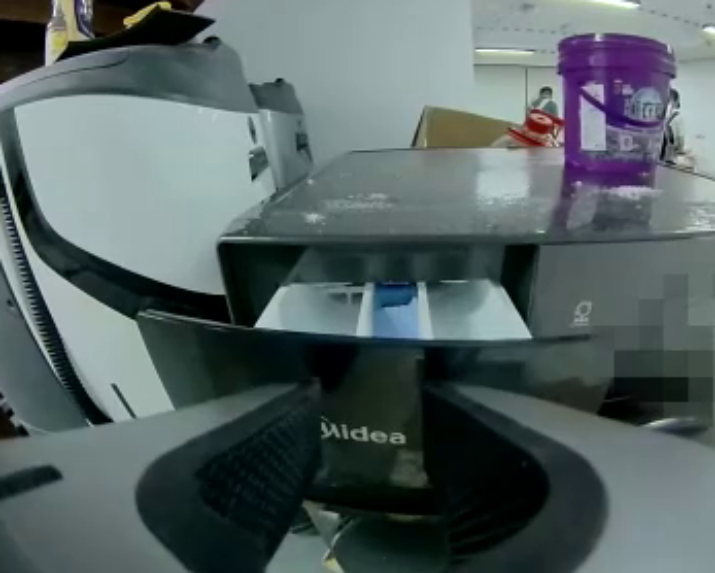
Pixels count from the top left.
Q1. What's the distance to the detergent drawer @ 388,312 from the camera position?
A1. 19.9cm

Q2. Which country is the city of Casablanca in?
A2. Morocco

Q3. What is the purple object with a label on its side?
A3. It is a plastic bucket.

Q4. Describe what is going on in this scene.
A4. A gripper is in front of a dark appliance whose drawer has been pulled open. A container stands on top among scattered white powder, and another machine with a white panel is on the left. People can be seen in the bright room behind.

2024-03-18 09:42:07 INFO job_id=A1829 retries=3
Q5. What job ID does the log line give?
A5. The job ID is A1829.

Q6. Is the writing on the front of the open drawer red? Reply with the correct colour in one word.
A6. White

